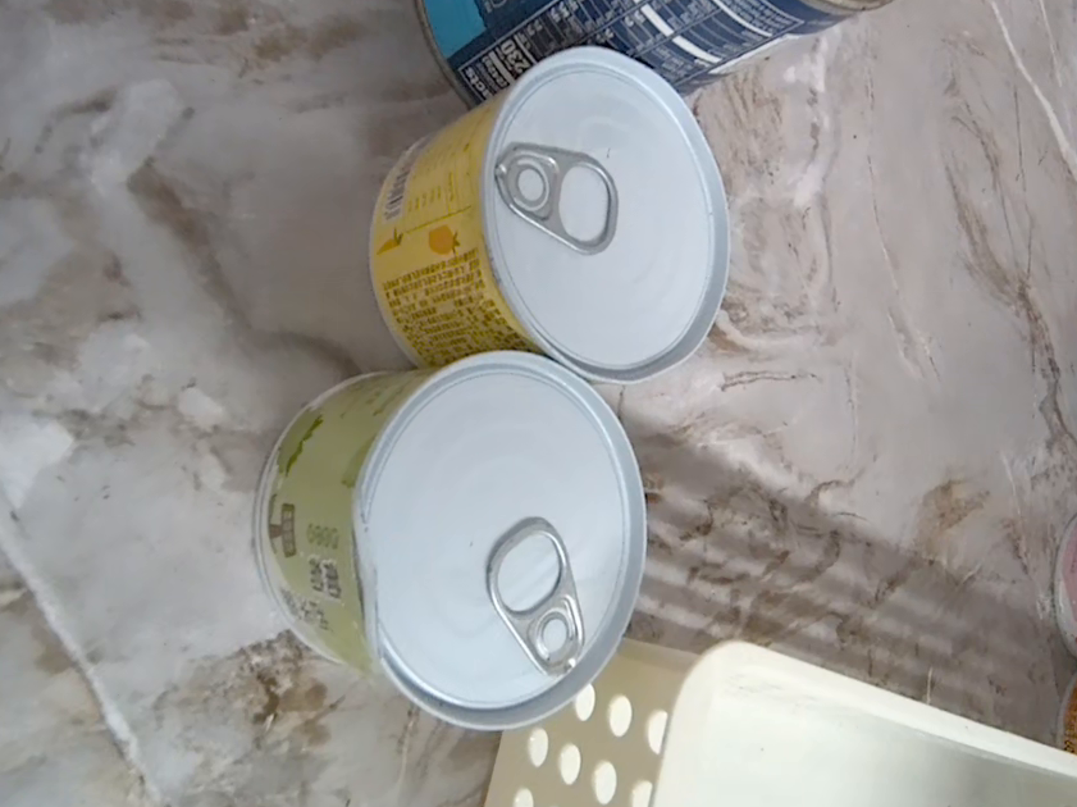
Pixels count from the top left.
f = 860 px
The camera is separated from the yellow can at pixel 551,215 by 19.5 centimetres.
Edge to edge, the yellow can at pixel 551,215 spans 9.0 centimetres.
